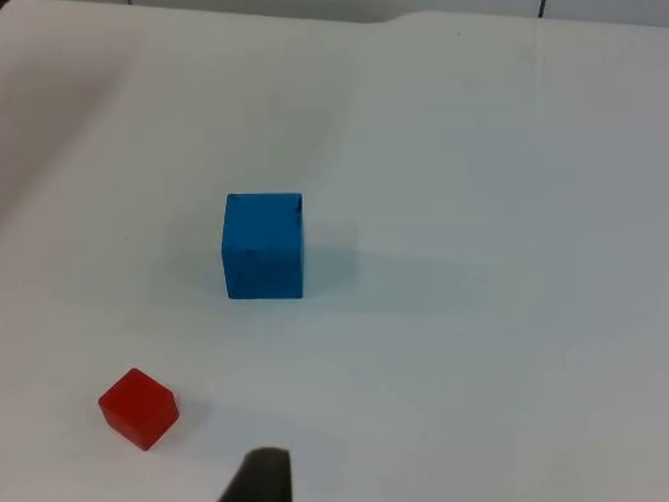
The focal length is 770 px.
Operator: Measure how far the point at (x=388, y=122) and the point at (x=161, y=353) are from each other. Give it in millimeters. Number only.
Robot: 277
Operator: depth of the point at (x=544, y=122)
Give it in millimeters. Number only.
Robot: 635
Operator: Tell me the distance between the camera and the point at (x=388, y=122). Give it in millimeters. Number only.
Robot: 637
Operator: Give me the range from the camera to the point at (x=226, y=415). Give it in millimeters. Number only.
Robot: 447
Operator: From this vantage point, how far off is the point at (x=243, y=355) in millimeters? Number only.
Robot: 476
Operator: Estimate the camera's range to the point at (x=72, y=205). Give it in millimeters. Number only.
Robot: 567
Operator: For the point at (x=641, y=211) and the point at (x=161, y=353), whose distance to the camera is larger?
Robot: point at (x=641, y=211)
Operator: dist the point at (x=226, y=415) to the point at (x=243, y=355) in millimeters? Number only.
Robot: 43
